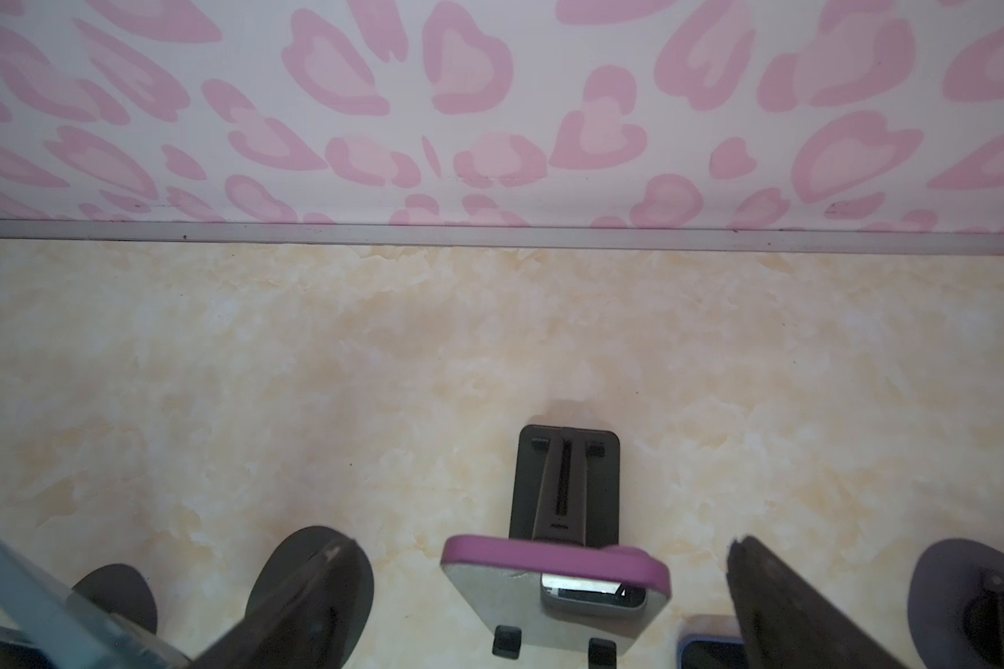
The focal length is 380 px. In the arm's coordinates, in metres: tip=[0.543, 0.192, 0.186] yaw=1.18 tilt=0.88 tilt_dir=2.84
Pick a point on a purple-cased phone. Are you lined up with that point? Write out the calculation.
Purple-cased phone: at (505, 585)
Going straight down, the gripper lands at: (542, 554)
Offset right in the image ≈ -0.013 m
Offset up in the image ≈ -0.010 m
Image right, in the arm's axes = (cos(yaw), sin(yaw)) = (cos(1.18), sin(1.18)) = (0.381, 0.925)
Image up, in the arm's axes = (-sin(yaw), cos(yaw)) = (-0.925, 0.381)
Move = offset right × image right + offset up × image up = -0.013 × (0.381, 0.925) + (-0.010) × (-0.925, 0.381) = (0.004, -0.016) m
New position = tip + move = (0.543, 0.192) + (0.004, -0.016) = (0.547, 0.176) m
Distance to move = √(0.004² + (-0.016)²) = 0.016 m
Lined up (within 0.02 m)? 0.016 < 0.02, so yes
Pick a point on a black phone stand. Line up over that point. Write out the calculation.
Black phone stand: at (565, 473)
Going straight down, the gripper lands at: (542, 554)
Offset right in the image ≈ 0.004 m
Offset up in the image ≈ 0.032 m
Image right, in the arm's axes = (cos(yaw), sin(yaw)) = (cos(1.18), sin(1.18)) = (0.381, 0.925)
Image up, in the arm's axes = (-sin(yaw), cos(yaw)) = (-0.925, 0.381)
Move = offset right × image right + offset up × image up = 0.004 × (0.381, 0.925) + 0.032 × (-0.925, 0.381) = (-0.028, 0.016) m
New position = tip + move = (0.543, 0.192) + (-0.028, 0.016) = (0.515, 0.208) m
Distance to move = √((-0.028)² + 0.016²) = 0.032 m
Already lined up (within 0.02 m)? 0.032 ≥ 0.02, so no
